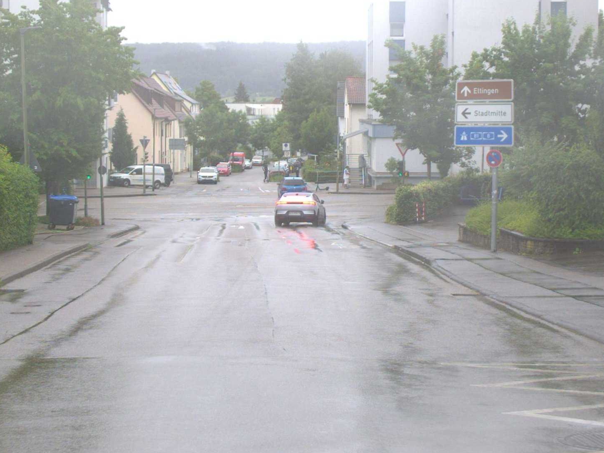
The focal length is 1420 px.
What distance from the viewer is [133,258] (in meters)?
34.3

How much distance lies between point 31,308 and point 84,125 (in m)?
46.9

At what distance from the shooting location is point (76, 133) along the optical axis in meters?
58.6

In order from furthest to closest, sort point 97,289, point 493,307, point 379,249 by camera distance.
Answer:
point 379,249, point 97,289, point 493,307

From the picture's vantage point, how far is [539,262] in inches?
1183

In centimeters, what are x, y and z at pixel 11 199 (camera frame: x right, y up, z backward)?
(-694, 65, -3391)

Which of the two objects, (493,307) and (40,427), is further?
(493,307)

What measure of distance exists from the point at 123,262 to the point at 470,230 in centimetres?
1338

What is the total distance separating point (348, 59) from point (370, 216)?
381 cm

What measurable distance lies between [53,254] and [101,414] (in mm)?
24710

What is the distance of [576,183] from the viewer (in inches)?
1249

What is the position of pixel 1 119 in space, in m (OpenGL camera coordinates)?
(-13.18, 4.65, -62.21)

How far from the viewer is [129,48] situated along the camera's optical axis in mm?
61551

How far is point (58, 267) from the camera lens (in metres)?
30.6

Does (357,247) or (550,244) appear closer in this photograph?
(550,244)

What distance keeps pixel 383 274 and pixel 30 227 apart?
9586 mm

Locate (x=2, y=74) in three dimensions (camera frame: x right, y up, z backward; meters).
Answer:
(-13.20, 6.65, -62.42)

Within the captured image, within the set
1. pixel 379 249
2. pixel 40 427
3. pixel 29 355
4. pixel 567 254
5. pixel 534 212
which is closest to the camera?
pixel 40 427

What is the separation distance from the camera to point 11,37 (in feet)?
194

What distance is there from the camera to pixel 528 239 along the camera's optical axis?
3357 centimetres

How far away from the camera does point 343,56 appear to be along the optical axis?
34.3m

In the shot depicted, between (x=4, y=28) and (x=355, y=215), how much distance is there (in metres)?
28.9

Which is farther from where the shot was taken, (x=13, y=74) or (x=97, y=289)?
(x=13, y=74)
